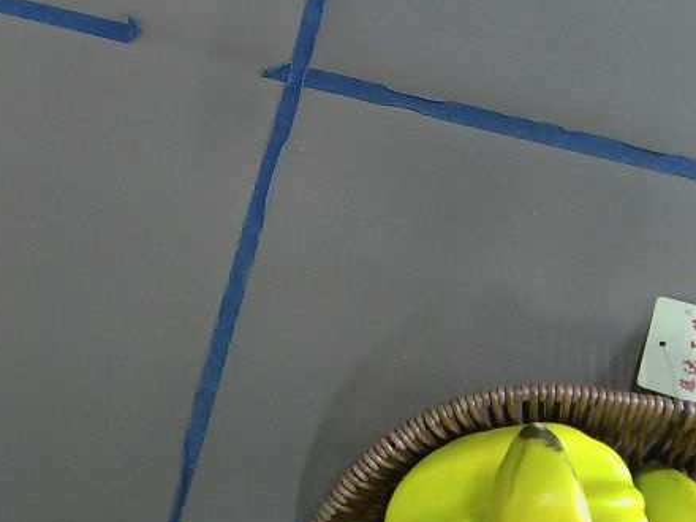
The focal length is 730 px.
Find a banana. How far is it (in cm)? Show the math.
Location: (537, 497)
Opposite edges: (492, 484), (579, 484)
Span in pixels = 579 - 492 = 87 px
Actual span ≈ 2.9 cm
Depth = focal length * actual span / span in pixels = 730 * 2.9 / 87 = 24.3 cm
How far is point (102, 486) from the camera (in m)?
0.37
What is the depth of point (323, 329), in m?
0.36
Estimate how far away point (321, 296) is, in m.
0.36
